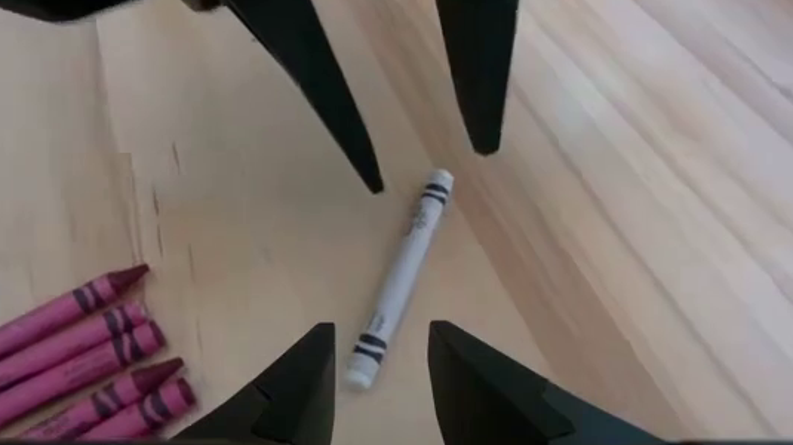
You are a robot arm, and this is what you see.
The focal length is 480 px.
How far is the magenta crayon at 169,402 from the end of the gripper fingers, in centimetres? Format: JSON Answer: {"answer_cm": 6.3}
